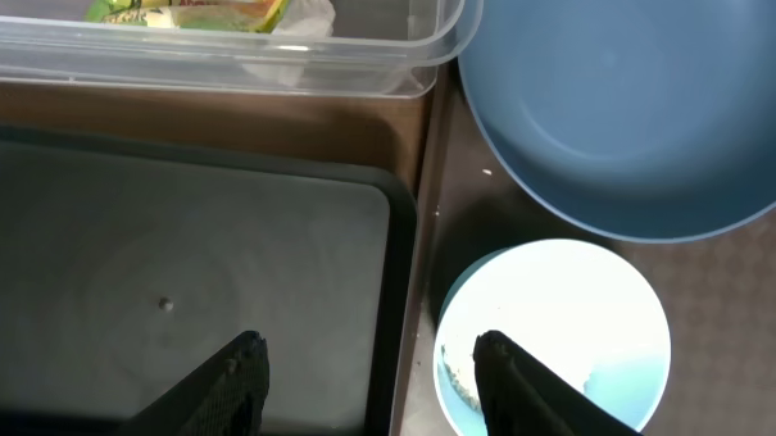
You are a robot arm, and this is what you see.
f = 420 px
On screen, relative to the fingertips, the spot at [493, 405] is lower.
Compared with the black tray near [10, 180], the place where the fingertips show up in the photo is lower.
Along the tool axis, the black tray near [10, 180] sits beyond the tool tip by 14 cm.
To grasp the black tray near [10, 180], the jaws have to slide left.
